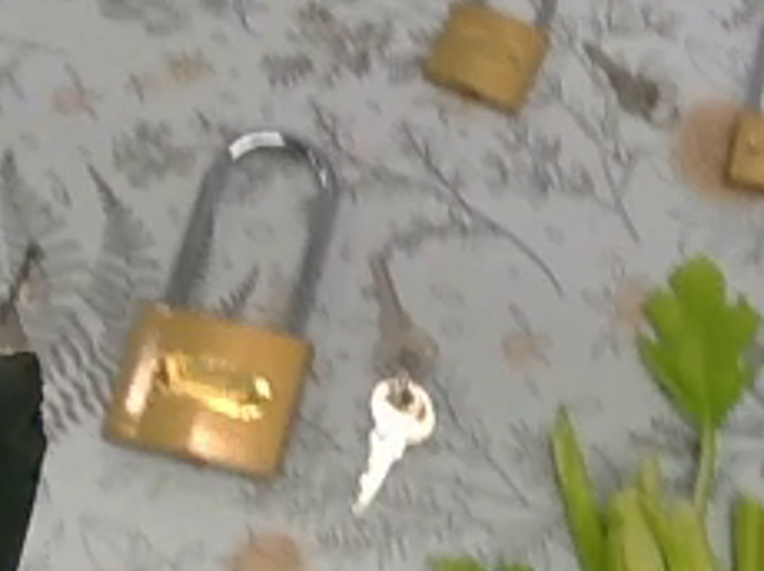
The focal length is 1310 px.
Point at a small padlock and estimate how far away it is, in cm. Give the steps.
Pixel: (483, 58)
Endpoints: (454, 6), (546, 52)
Size in the image = √((546 − 454)² + (52 − 6)²) = 103 px
Actual size ≈ 3.6 cm
Distance = focal length × actual size ÷ size in the image = 1310 × 3.6 ÷ 103 = 45.8 cm
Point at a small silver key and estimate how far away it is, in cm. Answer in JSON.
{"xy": [403, 413], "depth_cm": 42.5}
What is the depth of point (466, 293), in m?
0.439
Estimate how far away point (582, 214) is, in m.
0.450
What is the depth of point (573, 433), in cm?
42.2
